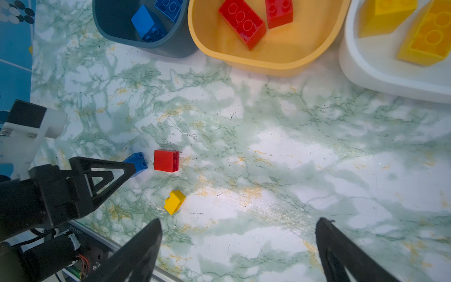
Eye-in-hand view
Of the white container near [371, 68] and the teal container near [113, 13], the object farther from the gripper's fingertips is the teal container.
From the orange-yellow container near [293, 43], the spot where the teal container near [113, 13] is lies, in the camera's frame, 27.1 centimetres left, 6.8 centimetres up and 4.1 centimetres forward.
